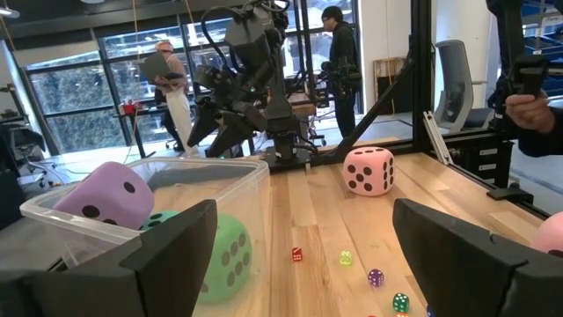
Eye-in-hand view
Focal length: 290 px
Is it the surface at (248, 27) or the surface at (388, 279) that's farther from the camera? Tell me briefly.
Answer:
The surface at (248, 27) sits farther back.
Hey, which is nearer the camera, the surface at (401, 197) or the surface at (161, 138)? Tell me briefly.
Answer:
The surface at (401, 197) is nearer.
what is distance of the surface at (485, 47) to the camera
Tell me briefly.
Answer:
Roughly 304 centimetres from the viewpoint.
